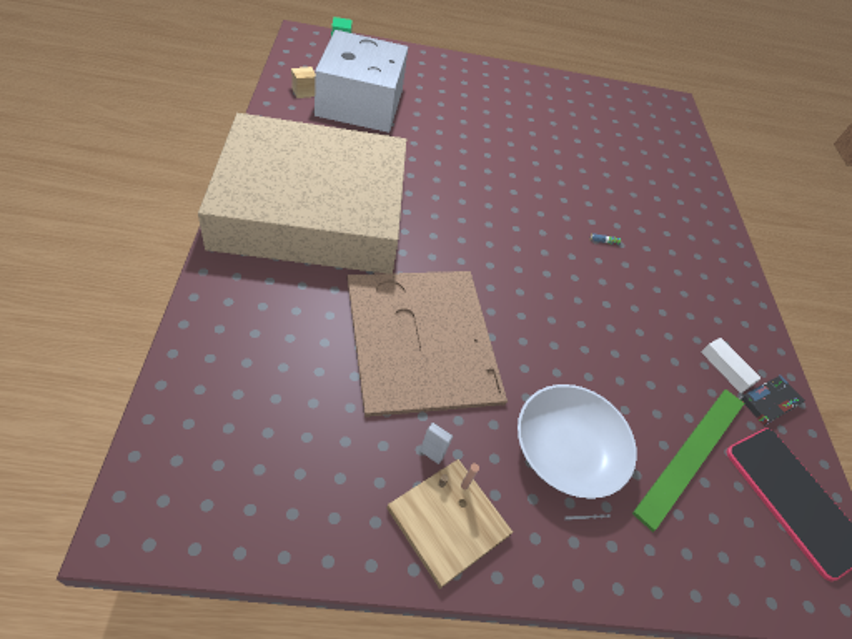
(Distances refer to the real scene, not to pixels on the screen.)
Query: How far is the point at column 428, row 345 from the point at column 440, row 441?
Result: 15 centimetres
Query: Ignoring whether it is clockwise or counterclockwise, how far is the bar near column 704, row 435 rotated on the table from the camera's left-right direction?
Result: 46 degrees
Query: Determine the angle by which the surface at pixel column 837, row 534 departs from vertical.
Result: 90 degrees
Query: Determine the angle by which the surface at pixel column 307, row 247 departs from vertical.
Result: 0 degrees
